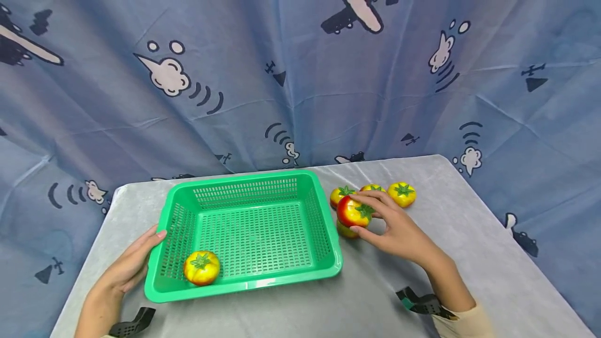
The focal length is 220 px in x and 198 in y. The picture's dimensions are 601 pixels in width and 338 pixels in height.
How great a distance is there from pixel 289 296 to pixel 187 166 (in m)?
0.460

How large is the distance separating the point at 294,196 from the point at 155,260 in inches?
13.04

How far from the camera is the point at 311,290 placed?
46.3 cm

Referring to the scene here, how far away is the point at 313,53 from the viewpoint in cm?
46.7

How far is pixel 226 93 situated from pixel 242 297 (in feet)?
1.558

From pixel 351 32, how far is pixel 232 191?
47.9 cm

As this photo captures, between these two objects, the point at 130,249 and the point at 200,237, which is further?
the point at 200,237

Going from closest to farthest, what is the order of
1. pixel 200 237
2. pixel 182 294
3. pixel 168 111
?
pixel 182 294 → pixel 168 111 → pixel 200 237

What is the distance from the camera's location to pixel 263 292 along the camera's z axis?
461mm

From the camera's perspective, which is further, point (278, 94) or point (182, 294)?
point (278, 94)

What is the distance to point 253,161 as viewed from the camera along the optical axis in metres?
0.666

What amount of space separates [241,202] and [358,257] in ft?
1.057

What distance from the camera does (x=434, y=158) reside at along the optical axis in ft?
2.328

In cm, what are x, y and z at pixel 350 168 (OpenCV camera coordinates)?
(18.2, -0.3, 68.9)

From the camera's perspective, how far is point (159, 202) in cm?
62.0

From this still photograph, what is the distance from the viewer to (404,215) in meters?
0.379

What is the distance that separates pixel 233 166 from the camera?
66.7cm

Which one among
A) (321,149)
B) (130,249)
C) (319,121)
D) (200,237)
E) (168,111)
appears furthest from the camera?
(321,149)

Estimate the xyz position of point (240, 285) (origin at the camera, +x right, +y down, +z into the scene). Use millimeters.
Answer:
(-86, 220, 384)

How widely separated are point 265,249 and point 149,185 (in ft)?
1.355

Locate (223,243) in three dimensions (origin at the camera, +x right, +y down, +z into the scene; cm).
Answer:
(-16.0, 19.7, 53.6)

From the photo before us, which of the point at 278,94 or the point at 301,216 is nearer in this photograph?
the point at 278,94

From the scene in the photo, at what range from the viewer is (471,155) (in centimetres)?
61.6
